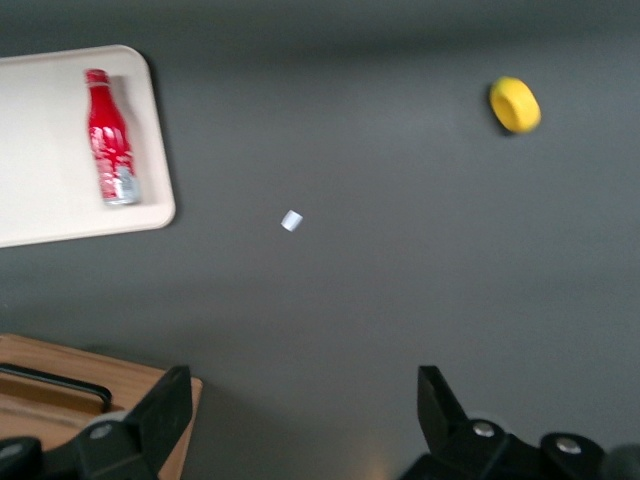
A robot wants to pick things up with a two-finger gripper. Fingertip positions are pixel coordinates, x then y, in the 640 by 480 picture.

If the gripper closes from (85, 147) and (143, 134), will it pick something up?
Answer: Yes

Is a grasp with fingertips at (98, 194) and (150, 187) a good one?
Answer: No

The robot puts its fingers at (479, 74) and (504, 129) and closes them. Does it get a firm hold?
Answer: No

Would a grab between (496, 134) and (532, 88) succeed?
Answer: Yes

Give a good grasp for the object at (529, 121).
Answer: [[497, 78], [523, 132]]

